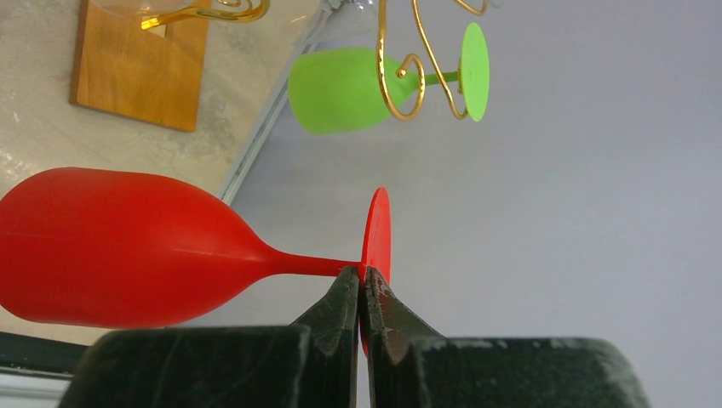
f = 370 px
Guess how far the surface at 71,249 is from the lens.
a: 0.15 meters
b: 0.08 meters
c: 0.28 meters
a
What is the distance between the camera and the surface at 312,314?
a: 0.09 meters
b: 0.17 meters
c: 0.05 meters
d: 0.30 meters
a
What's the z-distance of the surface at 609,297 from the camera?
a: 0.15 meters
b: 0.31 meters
b
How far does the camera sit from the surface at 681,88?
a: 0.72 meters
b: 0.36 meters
b
